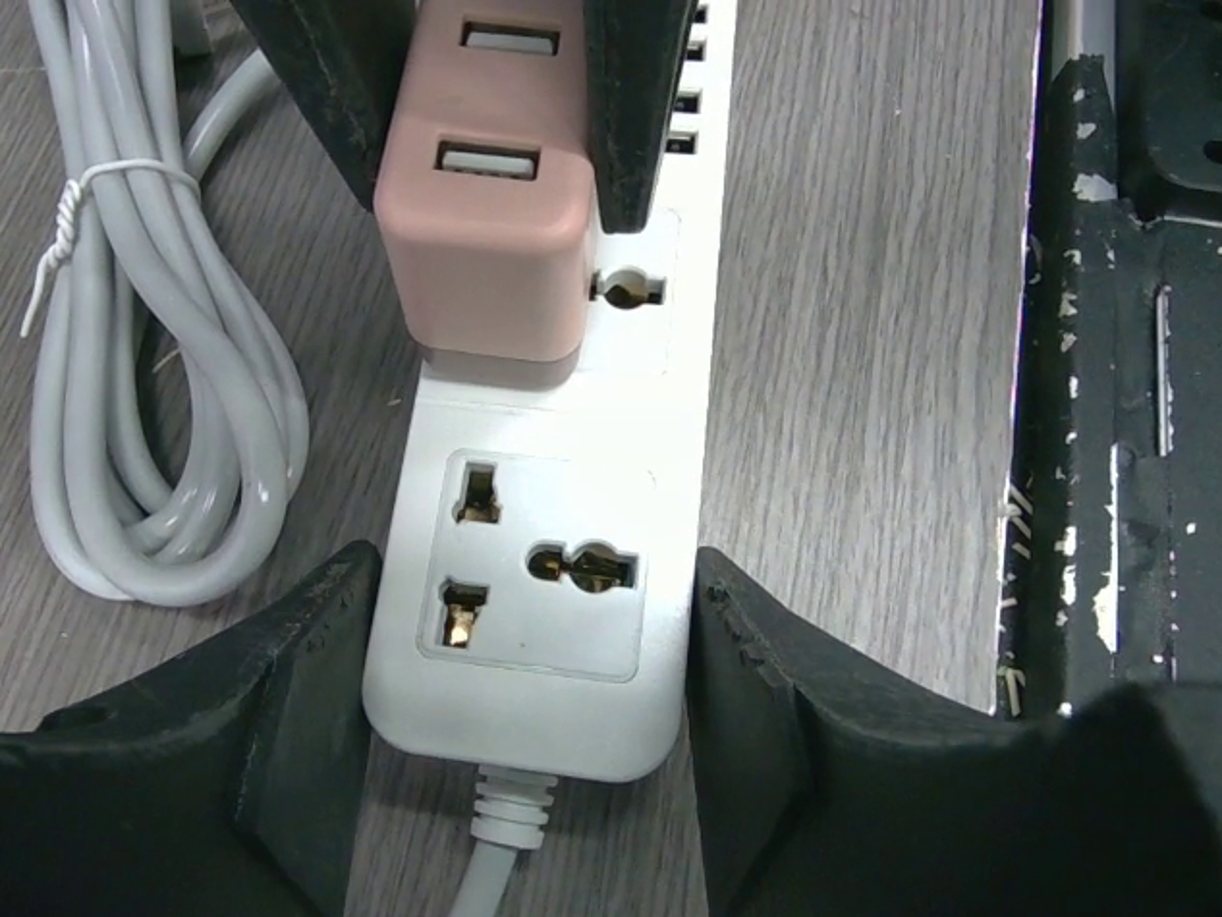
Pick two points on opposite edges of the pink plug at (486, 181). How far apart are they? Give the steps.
Physical size ≈ 2.6 cm
Edge pixels: (377, 181), (595, 181)
Apparent size = 595 - 377 = 218 px
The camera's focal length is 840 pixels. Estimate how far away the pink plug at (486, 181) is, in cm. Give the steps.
Distance = focal length * physical size / apparent size = 840 * 2.6 / 218 = 10.0 cm
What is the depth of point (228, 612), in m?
0.161
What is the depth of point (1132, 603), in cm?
15.3
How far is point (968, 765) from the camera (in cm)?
4.8
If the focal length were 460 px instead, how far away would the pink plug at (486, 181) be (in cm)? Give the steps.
Distance = focal length * physical size / apparent size = 460 * 2.6 / 218 = 5.5 cm
